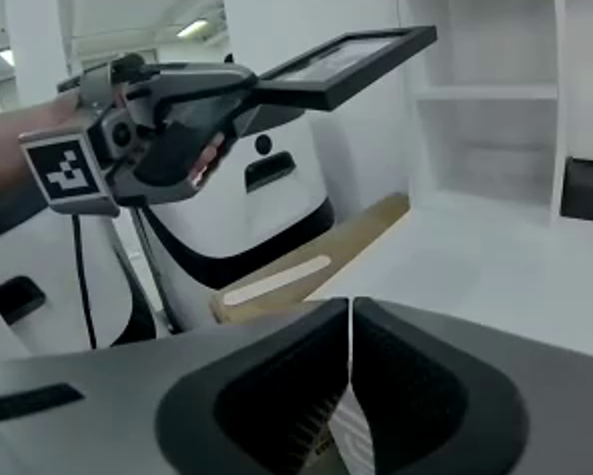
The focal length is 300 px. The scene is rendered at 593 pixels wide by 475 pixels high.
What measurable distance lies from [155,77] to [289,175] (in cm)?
62.1

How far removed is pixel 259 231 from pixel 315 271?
0.222 m

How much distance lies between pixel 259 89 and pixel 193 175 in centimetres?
8.6

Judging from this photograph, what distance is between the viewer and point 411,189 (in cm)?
58.9

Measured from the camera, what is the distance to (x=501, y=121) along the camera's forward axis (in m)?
0.566

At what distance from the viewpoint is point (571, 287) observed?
324 mm

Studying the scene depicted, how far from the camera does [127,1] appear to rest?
112.06 inches

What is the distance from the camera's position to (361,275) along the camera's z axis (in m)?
0.483

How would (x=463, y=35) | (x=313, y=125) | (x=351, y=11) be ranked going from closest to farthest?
1. (x=463, y=35)
2. (x=351, y=11)
3. (x=313, y=125)

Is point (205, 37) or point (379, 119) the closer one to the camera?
point (379, 119)

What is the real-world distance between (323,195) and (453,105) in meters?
0.486

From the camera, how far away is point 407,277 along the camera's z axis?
451 mm

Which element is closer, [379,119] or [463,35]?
[463,35]

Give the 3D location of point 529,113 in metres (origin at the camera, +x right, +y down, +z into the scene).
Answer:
(0.516, -0.254, 0.507)

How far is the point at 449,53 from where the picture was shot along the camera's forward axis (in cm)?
53.8

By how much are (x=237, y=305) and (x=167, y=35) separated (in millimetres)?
4821

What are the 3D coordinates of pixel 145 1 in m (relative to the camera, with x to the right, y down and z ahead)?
(-2.077, -2.803, 2.987)

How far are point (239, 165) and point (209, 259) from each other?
0.242 m

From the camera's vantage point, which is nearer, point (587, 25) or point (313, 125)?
point (587, 25)

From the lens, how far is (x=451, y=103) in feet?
1.940

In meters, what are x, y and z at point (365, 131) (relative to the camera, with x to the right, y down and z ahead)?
(0.215, -0.332, 0.898)

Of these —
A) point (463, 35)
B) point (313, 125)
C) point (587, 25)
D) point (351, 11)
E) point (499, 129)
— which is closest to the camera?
point (587, 25)

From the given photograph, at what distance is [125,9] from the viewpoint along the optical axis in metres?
3.047
